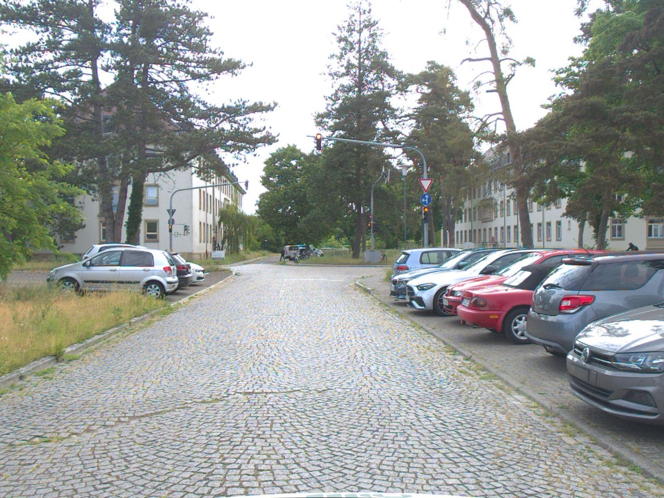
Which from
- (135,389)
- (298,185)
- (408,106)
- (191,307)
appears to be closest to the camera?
(135,389)

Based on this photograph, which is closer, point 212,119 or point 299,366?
point 299,366

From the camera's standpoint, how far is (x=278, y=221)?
7661cm

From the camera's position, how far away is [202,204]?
248 ft

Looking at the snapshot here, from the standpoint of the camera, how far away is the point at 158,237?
6813cm

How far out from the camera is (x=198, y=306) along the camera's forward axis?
1853 cm

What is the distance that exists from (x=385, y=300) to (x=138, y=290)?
7.14 m

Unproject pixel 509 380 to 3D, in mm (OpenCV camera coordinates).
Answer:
(2143, 1512, 8133)

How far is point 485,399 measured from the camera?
7192mm

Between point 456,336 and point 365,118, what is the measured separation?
55.5m

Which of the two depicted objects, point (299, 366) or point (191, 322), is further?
point (191, 322)

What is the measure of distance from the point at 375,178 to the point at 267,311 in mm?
43144

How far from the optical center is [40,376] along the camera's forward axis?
8.70 m

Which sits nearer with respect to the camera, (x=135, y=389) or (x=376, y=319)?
(x=135, y=389)

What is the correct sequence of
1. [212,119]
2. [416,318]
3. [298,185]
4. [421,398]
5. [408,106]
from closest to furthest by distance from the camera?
[421,398] → [416,318] → [212,119] → [408,106] → [298,185]

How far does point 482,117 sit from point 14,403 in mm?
36165

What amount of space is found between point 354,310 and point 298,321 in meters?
3.03

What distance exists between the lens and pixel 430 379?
317 inches

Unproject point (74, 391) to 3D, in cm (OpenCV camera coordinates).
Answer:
(-288, 153, 748)

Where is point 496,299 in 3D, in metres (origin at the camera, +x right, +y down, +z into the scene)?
(2.70, 0.79, 11.05)

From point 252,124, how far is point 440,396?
123ft

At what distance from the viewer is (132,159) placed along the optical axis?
3605 centimetres

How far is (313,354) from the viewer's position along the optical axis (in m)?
9.61
